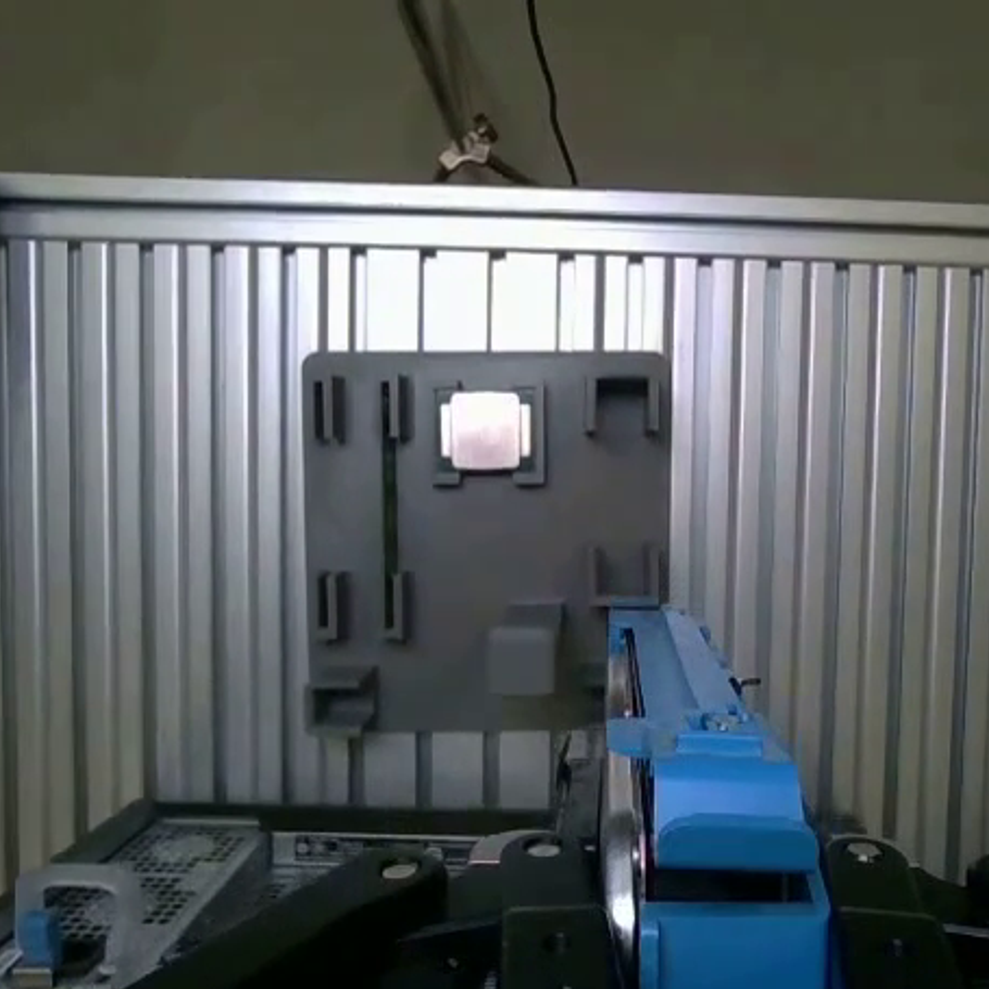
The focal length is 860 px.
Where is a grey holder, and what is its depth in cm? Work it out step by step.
Pixel: (487, 490)
Endpoints: (486, 355), (486, 729)
Apparent size = 729 - 355 = 374 px
True size ~ 21.2 cm
Distance = focal length * true size / apparent size = 860 * 21.2 / 374 = 48.7 cm
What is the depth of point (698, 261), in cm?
49.7
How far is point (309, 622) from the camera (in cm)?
46.9
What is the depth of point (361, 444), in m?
0.481
